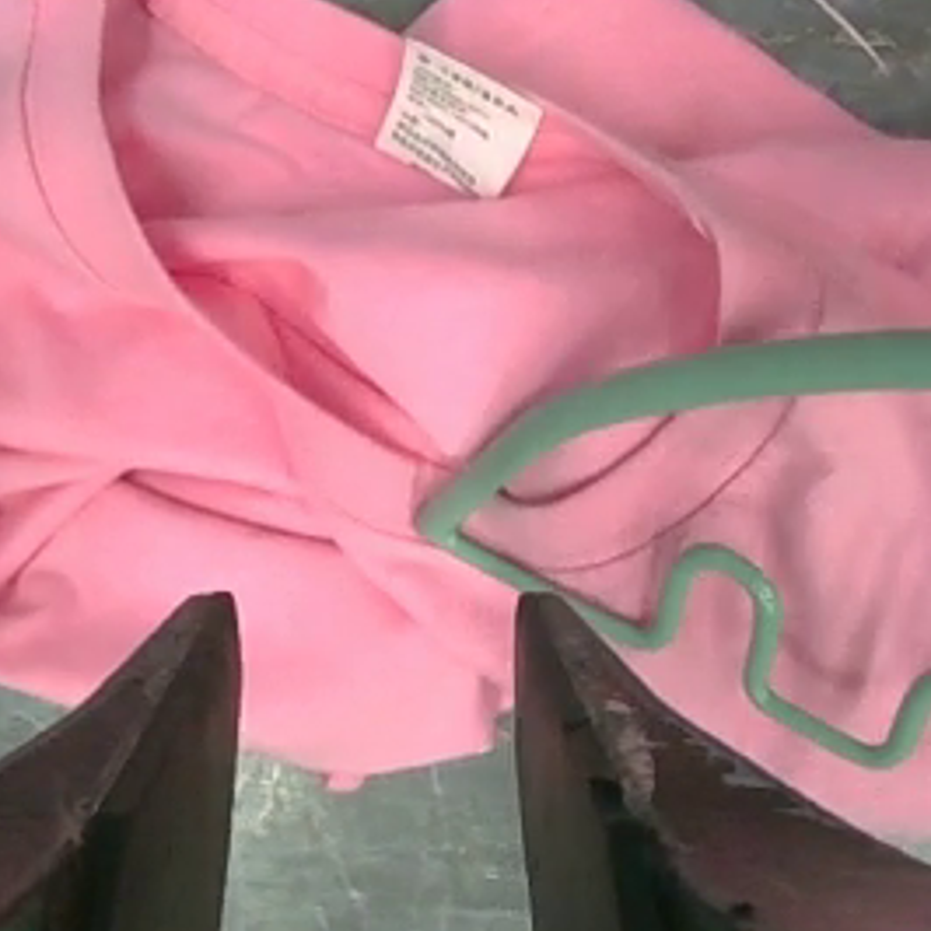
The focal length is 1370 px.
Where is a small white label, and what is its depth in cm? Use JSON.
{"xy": [460, 127], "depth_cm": 28.2}
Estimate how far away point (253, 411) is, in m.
0.276
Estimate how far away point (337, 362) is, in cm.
27.3
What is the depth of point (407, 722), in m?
0.306
